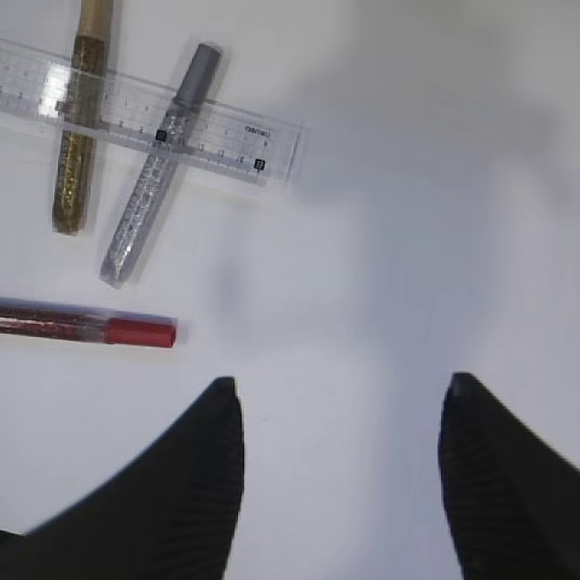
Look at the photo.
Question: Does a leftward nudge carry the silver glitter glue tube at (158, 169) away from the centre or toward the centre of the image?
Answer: away from the centre

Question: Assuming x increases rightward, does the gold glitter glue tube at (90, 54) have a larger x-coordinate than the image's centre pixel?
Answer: no

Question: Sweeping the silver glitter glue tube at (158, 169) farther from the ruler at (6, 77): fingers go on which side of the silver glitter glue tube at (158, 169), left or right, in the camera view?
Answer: left

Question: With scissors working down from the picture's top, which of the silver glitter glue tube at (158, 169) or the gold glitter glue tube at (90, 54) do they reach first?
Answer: the gold glitter glue tube

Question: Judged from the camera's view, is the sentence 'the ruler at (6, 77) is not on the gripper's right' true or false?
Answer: true

